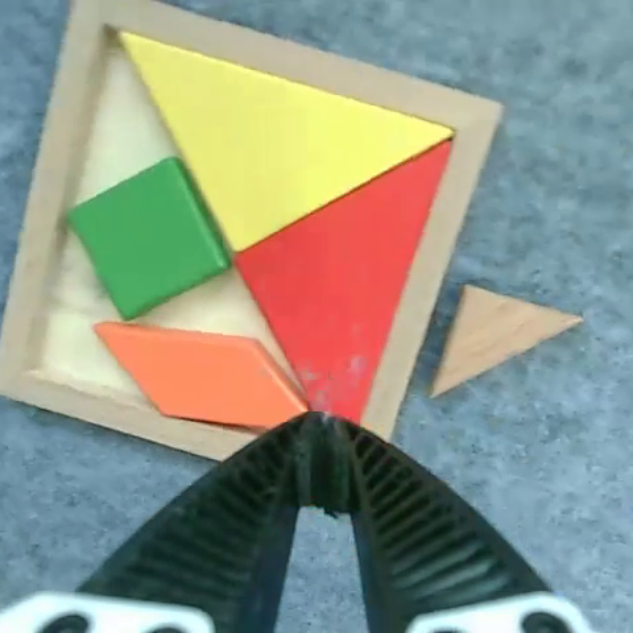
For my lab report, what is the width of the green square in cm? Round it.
4

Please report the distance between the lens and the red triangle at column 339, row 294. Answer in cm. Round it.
17

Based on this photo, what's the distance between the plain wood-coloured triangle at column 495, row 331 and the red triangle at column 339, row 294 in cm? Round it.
5

